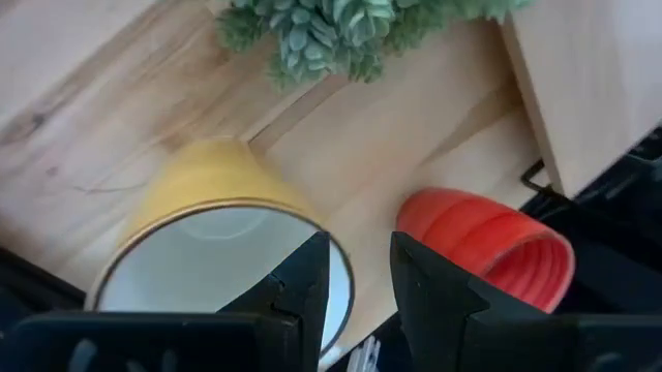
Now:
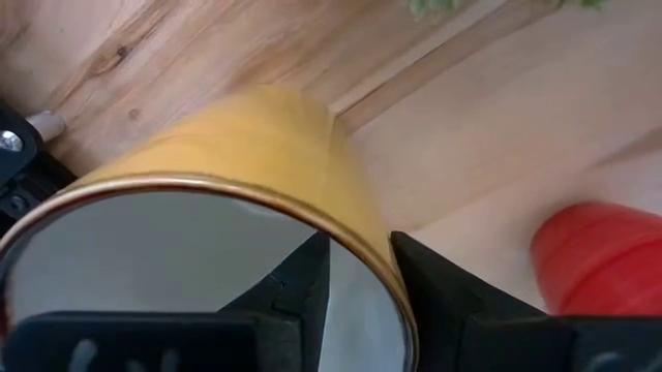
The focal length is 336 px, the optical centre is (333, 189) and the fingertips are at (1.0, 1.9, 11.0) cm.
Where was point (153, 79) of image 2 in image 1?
[71, 139]
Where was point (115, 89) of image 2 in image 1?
[32, 152]
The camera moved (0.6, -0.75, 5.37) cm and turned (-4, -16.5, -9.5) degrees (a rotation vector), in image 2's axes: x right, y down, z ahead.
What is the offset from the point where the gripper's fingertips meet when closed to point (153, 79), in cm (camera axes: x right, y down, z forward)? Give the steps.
Match in image 1: (71, 139)
Lens distortion: small
Without the rotation = (71, 139) rotated by (4, 16.5, 9.5) degrees = (209, 95)
Disparity in x = 209 - 153 = 56 px
Pixels from centre = 209 - 333 = -124 px
Depth = (focal length * move right - pixels from centre * move ahead) / disparity = (336 * 0.6 - (-124) * 5.37) / 56 = (201.6 - (-665.88)) / 56 = 867.48 / 56 = 15.5 cm
Right of the camera = (x - centre x) * depth / focal length = (153 - 333) * 15.5 / 336 = -8.3 cm
Down from the camera = (y - centre y) * depth / focal length = (79 - 189) * 15.5 / 336 = -5.1 cm
From the fingertips = (right, down, depth) - fingertips = (-8.3, -5.1, 15.5) - (1.0, 1.9, 11.0) = (-9.3, -7.0, 4.5) cm
Between the fingers? no
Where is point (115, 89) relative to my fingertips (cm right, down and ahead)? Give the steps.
Match in image 1: (32, 152)
Lens distortion: small
Without the rotation = (32, 152) rotated by (4, 16.5, 9.5) degrees = (181, 102)
Disparity in x = 181 - 115 = 66 px
Pixels from centre = 181 - 333 = -152 px
Depth = (focal length * move right - pixels from centre * move ahead) / disparity = (336 * 0.6 - (-152) * 5.37) / 66 = (201.6 - (-816.24)) / 66 = 1017.84 / 66 = 15.4 cm
Right of the camera: about -10.1 cm
Down from the camera: about -4.7 cm
From the fingertips = (right, down, depth) - fingertips = (-10.1, -4.7, 15.4) - (1.0, 1.9, 11.0) = (-11.1, -6.6, 4.4) cm
Between the fingers? no
